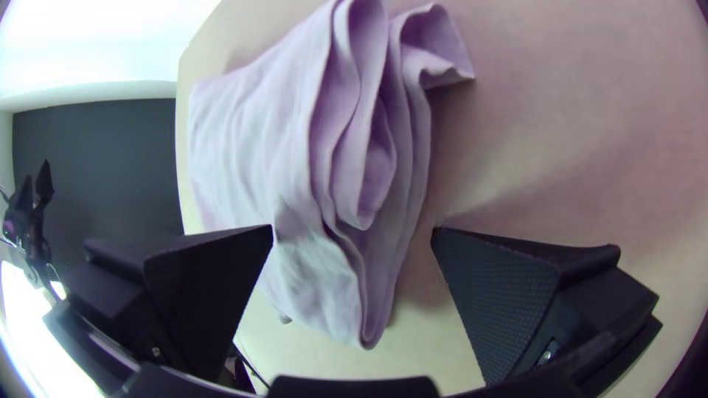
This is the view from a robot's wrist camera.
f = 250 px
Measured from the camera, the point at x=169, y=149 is 135.9 centimeters away.
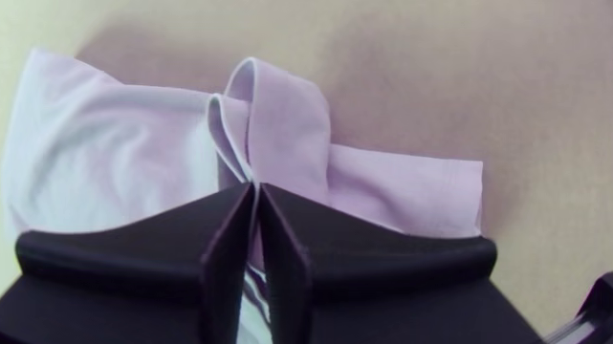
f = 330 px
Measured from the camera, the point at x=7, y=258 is 24.1 centimeters away.
